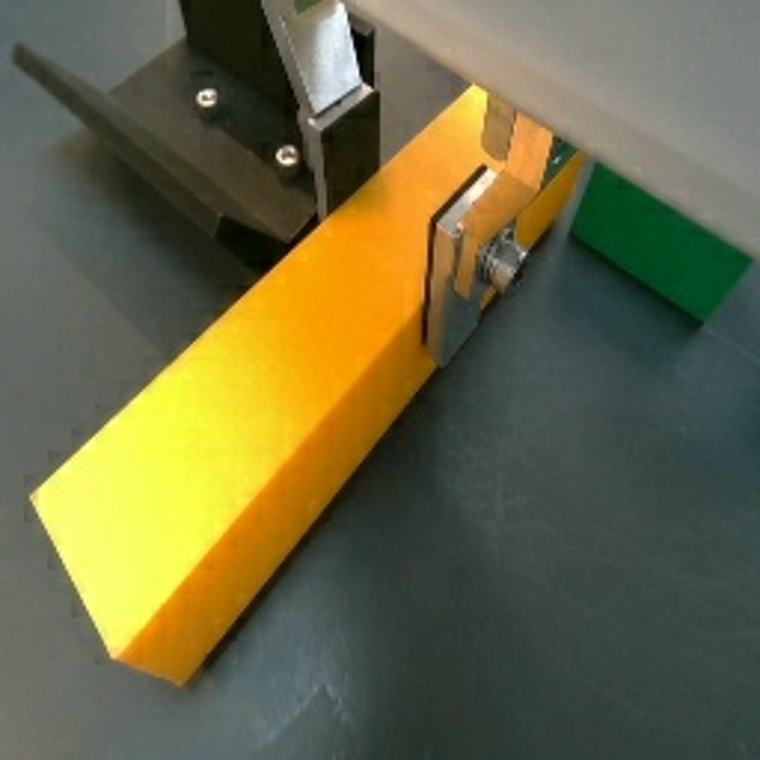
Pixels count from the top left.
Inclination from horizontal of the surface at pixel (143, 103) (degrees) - 1°
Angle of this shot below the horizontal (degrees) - 58°
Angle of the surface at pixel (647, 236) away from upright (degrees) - 1°
